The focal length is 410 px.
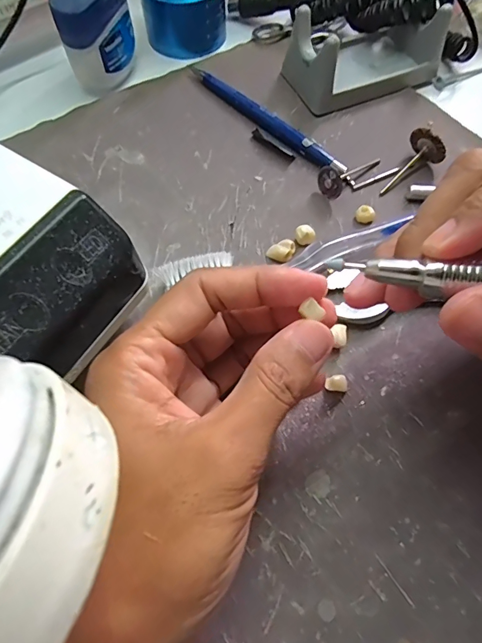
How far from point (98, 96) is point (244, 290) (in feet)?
0.726

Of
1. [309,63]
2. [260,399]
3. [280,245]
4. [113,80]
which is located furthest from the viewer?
[113,80]

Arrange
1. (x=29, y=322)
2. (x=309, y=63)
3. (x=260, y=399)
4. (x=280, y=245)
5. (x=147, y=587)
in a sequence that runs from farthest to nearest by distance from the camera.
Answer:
(x=309, y=63) > (x=280, y=245) > (x=29, y=322) > (x=260, y=399) > (x=147, y=587)

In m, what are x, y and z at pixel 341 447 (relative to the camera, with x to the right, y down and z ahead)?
(0.044, 0.055, 0.179)

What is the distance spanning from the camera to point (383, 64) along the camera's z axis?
0.287 metres

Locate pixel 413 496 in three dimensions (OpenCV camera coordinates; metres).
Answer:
(0.072, 0.073, 0.171)

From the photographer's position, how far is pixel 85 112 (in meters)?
0.271

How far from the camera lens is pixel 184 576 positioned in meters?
0.099

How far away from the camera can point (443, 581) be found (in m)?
0.158

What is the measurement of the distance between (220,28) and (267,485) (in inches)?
12.30

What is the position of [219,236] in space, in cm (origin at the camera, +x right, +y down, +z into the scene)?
(-1.2, -4.7, 22.8)

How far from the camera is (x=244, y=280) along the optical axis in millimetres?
142

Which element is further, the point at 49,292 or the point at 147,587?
the point at 49,292

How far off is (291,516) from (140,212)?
176 millimetres

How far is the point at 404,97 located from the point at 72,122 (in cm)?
22.2

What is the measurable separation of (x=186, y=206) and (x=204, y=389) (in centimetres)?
12.2

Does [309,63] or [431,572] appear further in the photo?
[309,63]

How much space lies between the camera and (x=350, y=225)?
23.2 cm

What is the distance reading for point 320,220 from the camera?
0.768 ft

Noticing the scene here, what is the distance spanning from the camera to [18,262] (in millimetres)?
141

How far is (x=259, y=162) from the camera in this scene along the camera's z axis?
0.827 ft

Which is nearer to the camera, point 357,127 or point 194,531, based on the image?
point 194,531

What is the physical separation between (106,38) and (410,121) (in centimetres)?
20.0
